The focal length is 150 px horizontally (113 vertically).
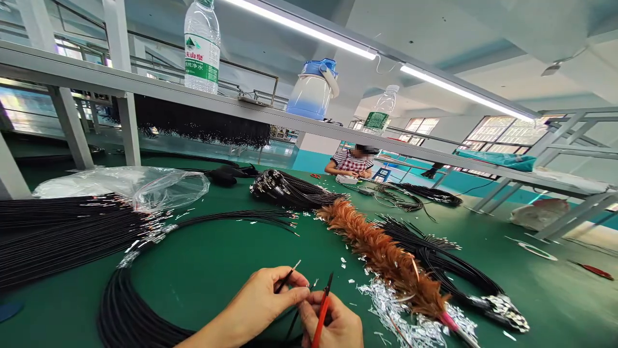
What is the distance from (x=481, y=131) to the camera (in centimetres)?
616.4

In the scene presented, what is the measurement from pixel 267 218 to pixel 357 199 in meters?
0.62

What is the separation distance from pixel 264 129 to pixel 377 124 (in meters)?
1.64

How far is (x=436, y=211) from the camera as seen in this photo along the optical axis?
1073mm

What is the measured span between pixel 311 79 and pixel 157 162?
3.725ft

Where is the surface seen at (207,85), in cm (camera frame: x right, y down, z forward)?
(-22.3, -26.7, 34.6)

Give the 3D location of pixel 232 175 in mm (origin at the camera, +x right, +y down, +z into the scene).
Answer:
(-346, 15, 720)

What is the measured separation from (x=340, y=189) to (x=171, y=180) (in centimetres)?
88.1

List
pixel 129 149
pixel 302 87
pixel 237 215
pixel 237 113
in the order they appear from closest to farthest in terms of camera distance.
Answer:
1. pixel 237 113
2. pixel 302 87
3. pixel 237 215
4. pixel 129 149

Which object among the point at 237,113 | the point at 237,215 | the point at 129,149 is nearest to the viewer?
the point at 237,113

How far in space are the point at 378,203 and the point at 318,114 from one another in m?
0.81

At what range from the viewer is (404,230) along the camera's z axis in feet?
2.22

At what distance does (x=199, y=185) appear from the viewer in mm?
655

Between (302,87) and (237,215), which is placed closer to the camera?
(302,87)

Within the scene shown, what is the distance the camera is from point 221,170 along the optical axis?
73.1cm

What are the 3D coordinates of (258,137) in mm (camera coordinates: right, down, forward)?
(-579, -588, 1874)

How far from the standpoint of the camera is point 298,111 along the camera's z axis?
1.395 feet

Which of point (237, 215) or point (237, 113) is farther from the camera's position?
point (237, 215)

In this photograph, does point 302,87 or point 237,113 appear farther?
point 302,87

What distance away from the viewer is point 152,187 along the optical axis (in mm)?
448

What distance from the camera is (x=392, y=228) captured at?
2.217ft

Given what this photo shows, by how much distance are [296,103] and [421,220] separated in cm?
102.5

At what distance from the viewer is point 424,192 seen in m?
1.43
